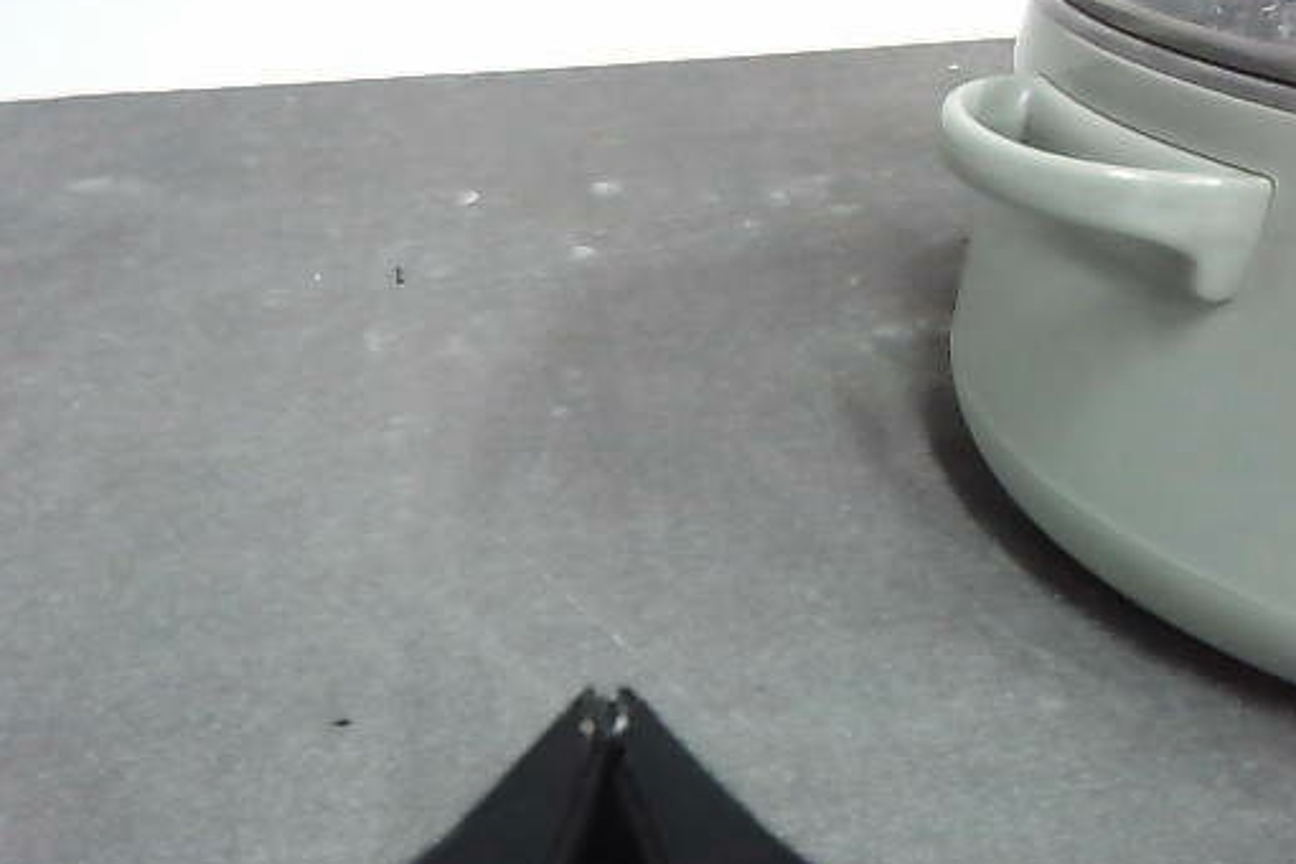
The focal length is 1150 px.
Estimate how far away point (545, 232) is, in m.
0.504
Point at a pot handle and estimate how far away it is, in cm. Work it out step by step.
Location: (1132, 189)
Opposite edges: (942, 111), (1254, 248)
Span in pixels = sqrt((1254 - 942)^2 + (248 - 111)^2) = 341 px
Real span: about 6.6 cm
Distance = focal length * real span / span in pixels = 1150 * 6.6 / 341 = 22.3 cm
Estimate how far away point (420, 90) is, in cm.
67.7
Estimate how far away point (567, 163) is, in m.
0.571
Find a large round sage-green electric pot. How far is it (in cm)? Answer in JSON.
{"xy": [1177, 316], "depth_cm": 23.1}
